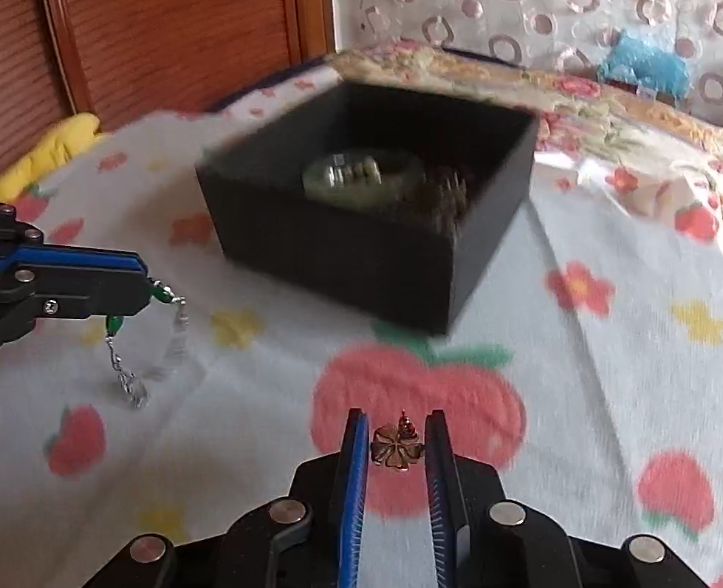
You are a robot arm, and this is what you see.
Input: how much further is the surface at column 644, row 27 than the surface at column 444, row 455 from the cam
1: 18.8 cm 2: 66.7 cm 3: 35.4 cm 4: 125.7 cm
Output: 4
Input: I need to know if the surface at column 622, row 138 is closer than 200 cm to the camera.
1: Yes 2: No
Output: 1
Input: How far from the camera would you say the surface at column 198, row 30 is?
1: 92.1 cm 2: 177.0 cm 3: 47.9 cm
Output: 1
Input: How long would a straight line from the surface at column 622, row 138 to the surface at column 644, row 27 be?
1: 170.4 cm 2: 286.1 cm 3: 60.4 cm 4: 101.4 cm
Output: 4
Input: Checking: how far is the surface at column 281, row 468 from the surface at column 198, row 30?
1: 222.6 cm 2: 54.9 cm 3: 110.6 cm
Output: 3
Input: Camera-to-surface at column 93, row 493 range?
1: 14.5 cm 2: 7.0 cm
Output: 1
